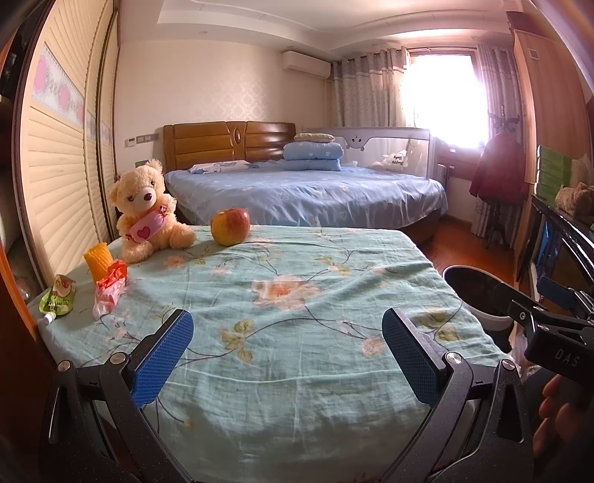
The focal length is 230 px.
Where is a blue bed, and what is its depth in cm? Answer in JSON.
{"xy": [304, 193], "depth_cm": 79.4}
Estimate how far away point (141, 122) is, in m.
1.86
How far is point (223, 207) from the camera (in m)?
0.77
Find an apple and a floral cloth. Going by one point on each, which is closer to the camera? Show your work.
Apple: at (230, 227), depth ~ 48.3 cm
Floral cloth: at (282, 297), depth ~ 33.3 cm
Comparison: 33.3 < 48.3
Closer: floral cloth
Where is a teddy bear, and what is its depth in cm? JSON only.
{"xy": [147, 212], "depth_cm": 42.4}
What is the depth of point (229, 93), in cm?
233.2
